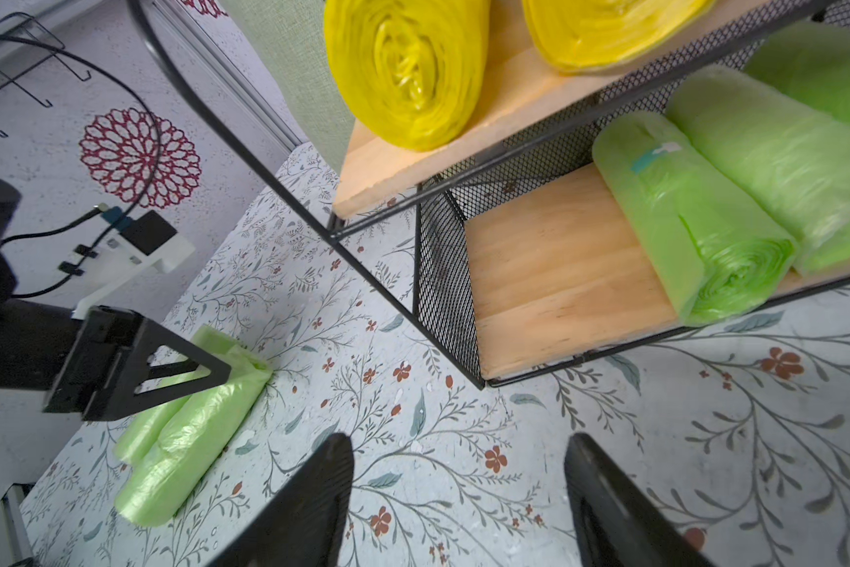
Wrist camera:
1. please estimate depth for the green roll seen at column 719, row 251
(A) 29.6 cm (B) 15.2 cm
(B) 15.2 cm
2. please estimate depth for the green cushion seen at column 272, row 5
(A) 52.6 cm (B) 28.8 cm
(B) 28.8 cm
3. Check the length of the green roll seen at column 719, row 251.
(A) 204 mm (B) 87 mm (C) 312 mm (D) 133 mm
(D) 133 mm
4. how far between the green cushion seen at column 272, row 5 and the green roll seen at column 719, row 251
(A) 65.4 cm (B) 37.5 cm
(B) 37.5 cm
